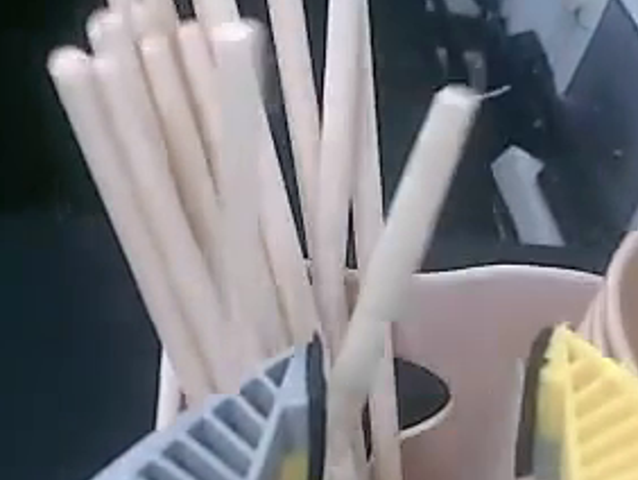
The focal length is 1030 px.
is the point at (59,383) further away than 8.7 inches from cam
(yes/no) Yes
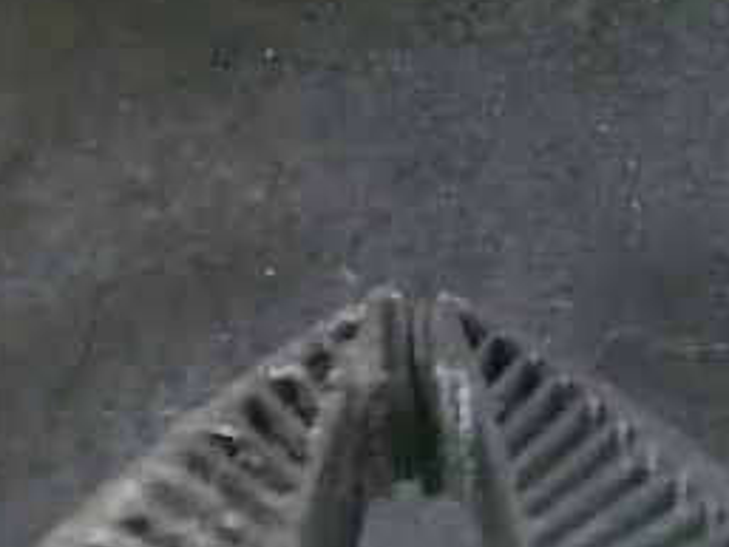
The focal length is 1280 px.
is the point at (63,12) further away than 4 inches from cam
(yes/no) Yes
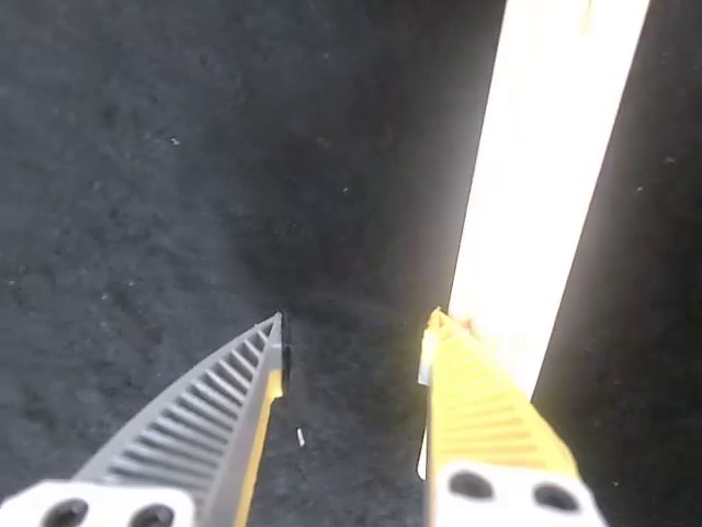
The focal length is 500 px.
is the point at (159,78) further away than 3 inches from cam
(yes/no) Yes
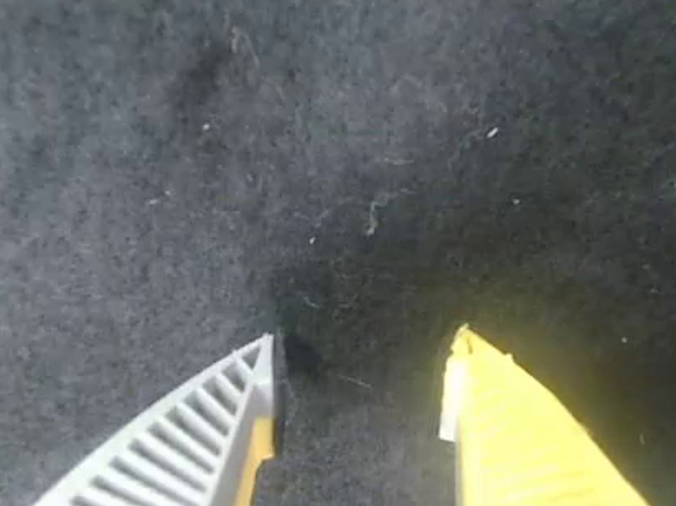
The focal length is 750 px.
is the point at (48,37) further away than 10 inches from cam
(yes/no) No
